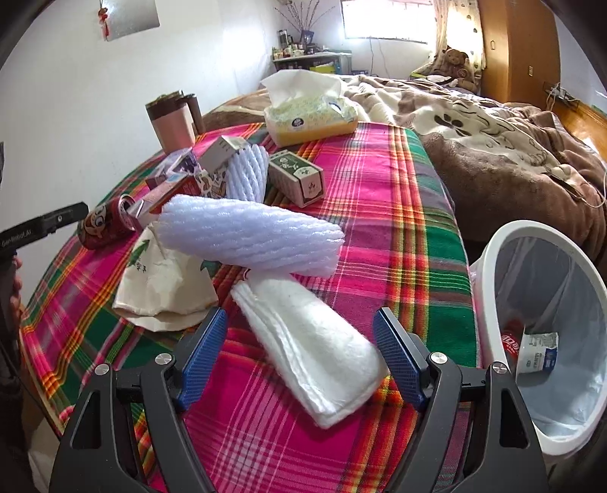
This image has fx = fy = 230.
[INFO] depth to the surface at (238,213): 13cm.
[INFO] range to the surface at (390,337): 9cm.
[INFO] the surface at (290,153) depth (from camera): 24cm.
[INFO] the surface at (297,435) camera range: 9cm.
